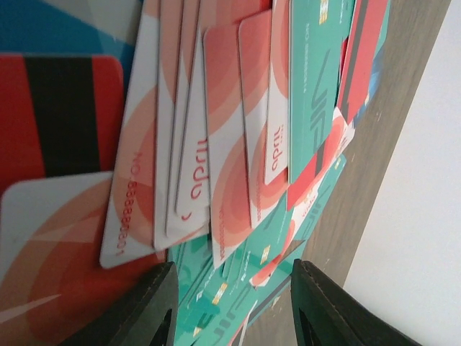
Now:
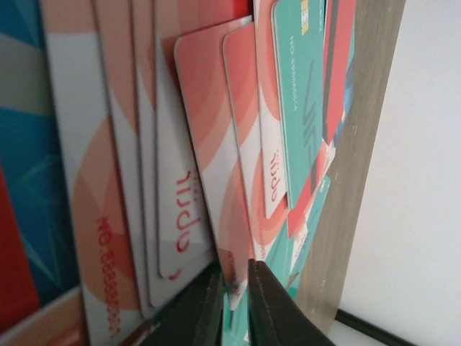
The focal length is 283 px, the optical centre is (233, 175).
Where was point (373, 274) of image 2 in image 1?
[380, 265]
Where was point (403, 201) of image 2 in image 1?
[421, 196]
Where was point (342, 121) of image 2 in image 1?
[365, 104]
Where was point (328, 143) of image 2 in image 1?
[347, 122]
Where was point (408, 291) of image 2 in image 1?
[412, 285]
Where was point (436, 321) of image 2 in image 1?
[436, 317]
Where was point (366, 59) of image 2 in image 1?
[399, 46]
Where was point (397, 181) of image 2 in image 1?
[418, 175]
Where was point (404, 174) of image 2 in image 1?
[426, 169]
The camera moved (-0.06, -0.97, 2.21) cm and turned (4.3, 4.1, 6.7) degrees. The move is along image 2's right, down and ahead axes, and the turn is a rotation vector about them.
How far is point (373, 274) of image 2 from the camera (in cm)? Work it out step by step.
Match in image 1: (380, 265)
Lens distortion: small
Without the rotation = (380, 265) rotated by (-4.3, -4.1, -6.7) degrees = (369, 269)
Parallax in y = 269 - 274 = -5 px, too small to triangulate
Depth by eye ≈ 75.3 cm
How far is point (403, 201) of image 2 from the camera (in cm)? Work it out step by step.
Match in image 1: (421, 196)
Lens distortion: small
Without the rotation = (421, 196) rotated by (-4.3, -4.1, -6.7) degrees = (396, 196)
Parallax in x = 396 - 403 = -7 px, too small to triangulate
Depth by eye ≈ 58.9 cm
